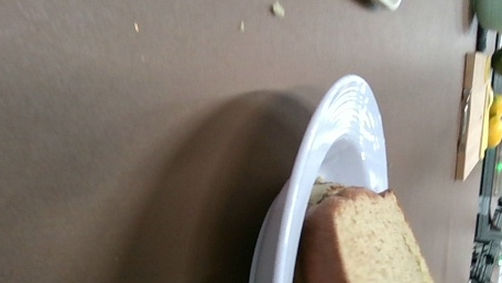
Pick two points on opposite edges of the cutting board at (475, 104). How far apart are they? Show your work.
Real span: about 23.9 cm
Opposite edges: (469, 174), (480, 53)
Apparent span = sqrt((480 - 469)^2 + (174 - 53)^2) = 121 px
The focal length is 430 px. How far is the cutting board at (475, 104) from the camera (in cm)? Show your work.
Distance = focal length * real span / apparent span = 430 * 23.9 / 121 = 84.9 cm
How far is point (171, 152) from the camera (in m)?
0.158
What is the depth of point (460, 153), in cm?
81.9
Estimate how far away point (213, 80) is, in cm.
17.3
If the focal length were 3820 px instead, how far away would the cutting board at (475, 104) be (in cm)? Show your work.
Distance = focal length * real span / apparent span = 3820 * 23.9 / 121 = 754.5 cm
